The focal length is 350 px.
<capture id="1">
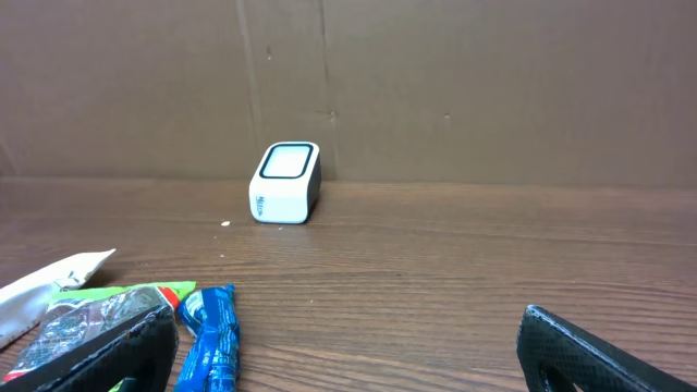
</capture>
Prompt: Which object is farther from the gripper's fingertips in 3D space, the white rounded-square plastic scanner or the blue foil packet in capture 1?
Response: the white rounded-square plastic scanner

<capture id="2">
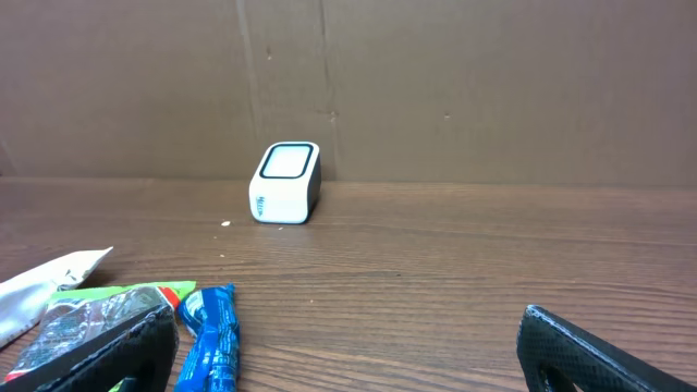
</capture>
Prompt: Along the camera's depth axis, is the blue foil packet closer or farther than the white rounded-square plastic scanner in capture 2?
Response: closer

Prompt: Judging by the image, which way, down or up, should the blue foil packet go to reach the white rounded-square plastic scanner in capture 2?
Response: up

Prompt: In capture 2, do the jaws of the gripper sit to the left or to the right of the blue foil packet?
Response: right

